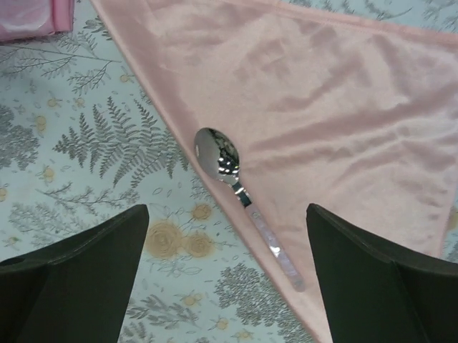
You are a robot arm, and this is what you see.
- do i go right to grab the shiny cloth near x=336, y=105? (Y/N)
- Y
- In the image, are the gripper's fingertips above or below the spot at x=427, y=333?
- above
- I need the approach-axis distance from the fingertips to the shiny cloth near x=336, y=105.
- 0.175 meters
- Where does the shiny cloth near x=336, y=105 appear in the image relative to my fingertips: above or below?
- above
